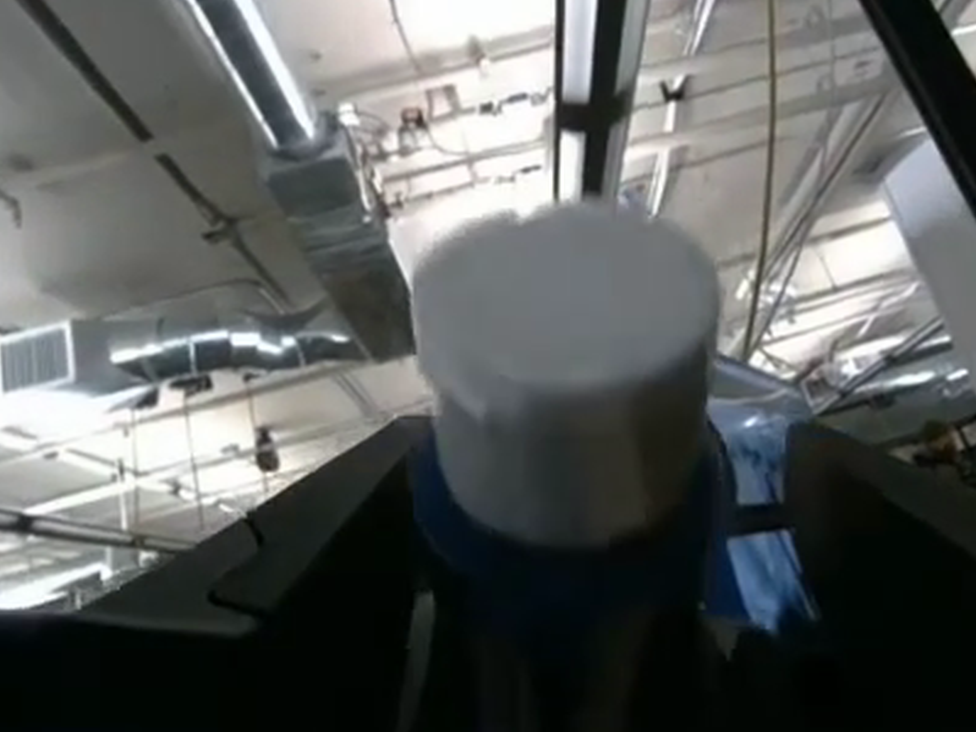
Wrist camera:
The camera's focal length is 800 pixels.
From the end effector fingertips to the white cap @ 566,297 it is 4.3 cm.
